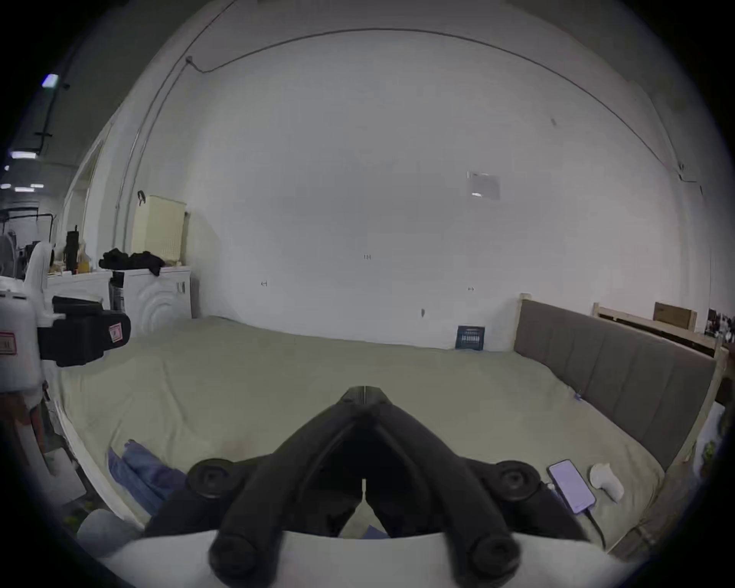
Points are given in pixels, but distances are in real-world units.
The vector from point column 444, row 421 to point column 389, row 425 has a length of 0.573 metres.
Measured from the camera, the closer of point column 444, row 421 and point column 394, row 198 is point column 444, row 421.
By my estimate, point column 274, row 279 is 1.262 metres from the camera.
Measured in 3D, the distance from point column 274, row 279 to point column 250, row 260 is 0.223 metres.
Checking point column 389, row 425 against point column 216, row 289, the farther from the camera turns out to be point column 216, row 289.
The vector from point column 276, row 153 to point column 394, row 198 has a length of 0.860 metres.
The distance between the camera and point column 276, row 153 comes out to 1.180 metres.
